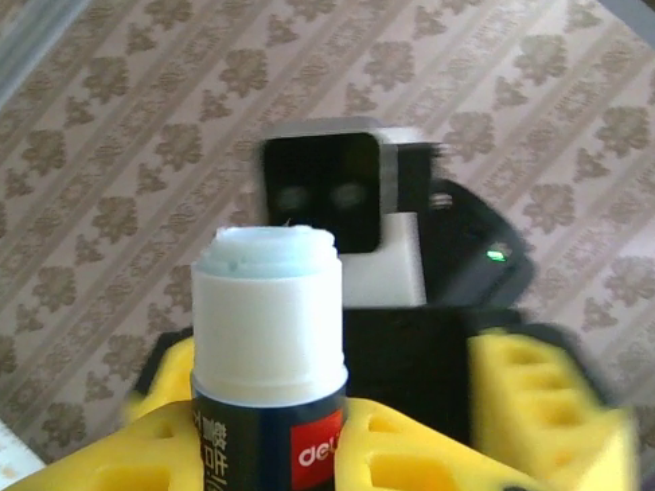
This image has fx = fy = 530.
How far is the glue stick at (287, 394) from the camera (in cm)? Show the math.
True size ≈ 2.2 cm
Endpoints: (194, 394), (343, 394)
Size in the image = 343 - 194 = 149 px
Distance = focal length * true size / size in the image = 530 * 2.2 / 149 = 7.8 cm
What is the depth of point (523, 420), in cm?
11.6
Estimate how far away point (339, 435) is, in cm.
7.8
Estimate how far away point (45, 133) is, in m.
0.745
